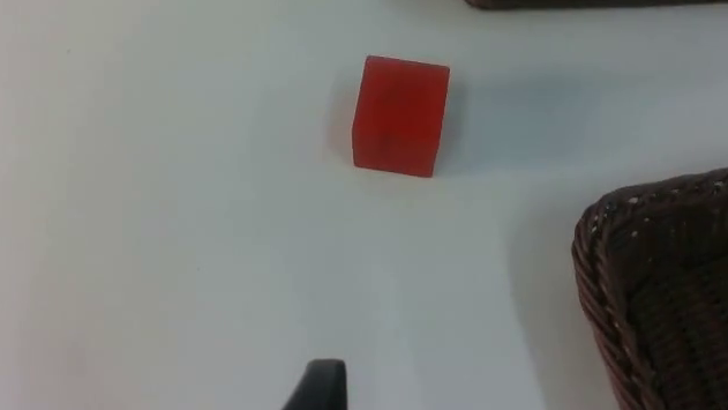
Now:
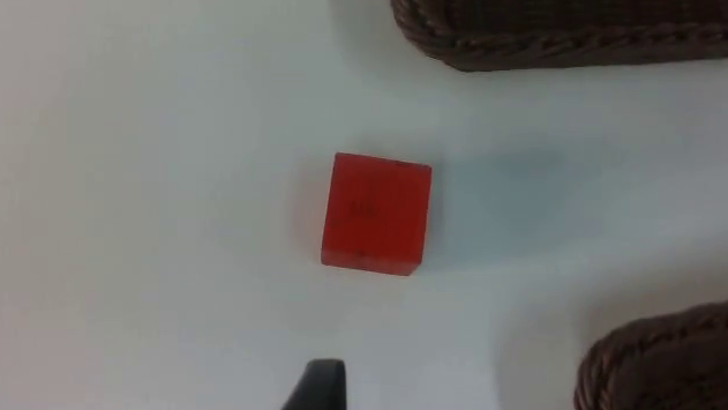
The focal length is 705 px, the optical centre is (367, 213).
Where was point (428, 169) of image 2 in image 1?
[446, 69]
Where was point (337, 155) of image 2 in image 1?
[368, 57]
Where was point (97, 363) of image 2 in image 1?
[157, 239]
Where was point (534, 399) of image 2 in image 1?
[544, 282]
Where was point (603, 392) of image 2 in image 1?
[598, 240]
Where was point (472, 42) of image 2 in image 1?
out of view
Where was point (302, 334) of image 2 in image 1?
[335, 222]
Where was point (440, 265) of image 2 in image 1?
[459, 168]
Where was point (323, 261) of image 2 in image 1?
[354, 161]
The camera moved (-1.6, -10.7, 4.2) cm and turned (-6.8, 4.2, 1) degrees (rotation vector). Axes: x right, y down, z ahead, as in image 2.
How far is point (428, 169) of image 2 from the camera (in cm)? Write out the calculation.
In image 1: (446, 69)
Lens distortion: small
Corrected for the turn = (446, 69) rotated by (6.8, -4.2, -1) degrees = (392, -21)
Shift in y = -21 − 169 = -190 px
Pixels from centre = -21 − 213 = -234 px
Depth = (focal length × move down − pixels from centre × move ahead) ÷ shift = (705 × (-10.7) − (-234) × 4.2) ÷ (-190) = (-7543.5 − (-982.8)) ÷ (-190) = -6560.7 ÷ (-190) = 34.5 cm
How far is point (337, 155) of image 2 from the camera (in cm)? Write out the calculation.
In image 1: (368, 57)
Lens distortion: small
Corrected for the turn = (368, 57) rotated by (6.8, -4.2, -1) degrees = (312, -34)
Shift in y = -34 − 155 = -189 px
Pixels from centre = -34 − 213 = -247 px
Depth = (focal length × move down − pixels from centre × move ahead) ÷ shift = (705 × (-10.7) − (-247) × 4.2) ÷ (-189) = (-7543.5 − (-1037.4)) ÷ (-189) = -6506.1 ÷ (-189) = 34.4 cm
